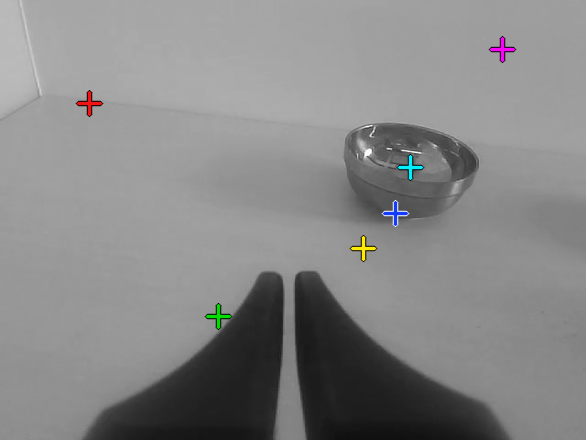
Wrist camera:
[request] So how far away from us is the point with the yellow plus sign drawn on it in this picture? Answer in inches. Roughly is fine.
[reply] Around 17 inches.
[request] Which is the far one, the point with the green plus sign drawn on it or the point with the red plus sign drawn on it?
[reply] The farther one is the point with the red plus sign drawn on it.
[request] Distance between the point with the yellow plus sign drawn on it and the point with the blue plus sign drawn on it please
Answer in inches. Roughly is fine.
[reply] roughly 2 inches
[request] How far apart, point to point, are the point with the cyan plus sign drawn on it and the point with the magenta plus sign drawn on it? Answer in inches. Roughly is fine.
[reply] They're about 9 inches apart.
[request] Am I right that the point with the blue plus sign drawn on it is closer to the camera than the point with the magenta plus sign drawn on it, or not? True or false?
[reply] True
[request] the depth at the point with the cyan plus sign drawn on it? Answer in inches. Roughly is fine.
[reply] I'd estimate 20 inches.
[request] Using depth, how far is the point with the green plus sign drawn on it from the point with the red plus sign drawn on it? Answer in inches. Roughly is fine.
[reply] It comes to 18 inches.
